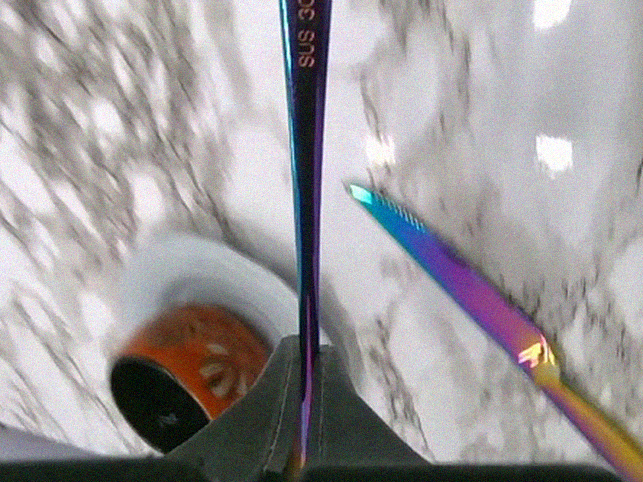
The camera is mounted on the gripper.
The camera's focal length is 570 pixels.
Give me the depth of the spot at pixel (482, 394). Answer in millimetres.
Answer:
266 mm
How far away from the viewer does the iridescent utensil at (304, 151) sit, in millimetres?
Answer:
96 mm
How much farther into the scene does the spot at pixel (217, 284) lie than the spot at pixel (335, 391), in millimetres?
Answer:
192 mm
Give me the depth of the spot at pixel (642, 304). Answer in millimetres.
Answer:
210 mm
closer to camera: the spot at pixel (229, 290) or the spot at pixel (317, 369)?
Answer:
The spot at pixel (317, 369)
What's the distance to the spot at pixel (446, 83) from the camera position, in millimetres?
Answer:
208 mm
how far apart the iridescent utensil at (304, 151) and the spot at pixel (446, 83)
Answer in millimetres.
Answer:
129 mm
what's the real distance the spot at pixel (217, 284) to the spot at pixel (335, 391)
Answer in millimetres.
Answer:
200 mm
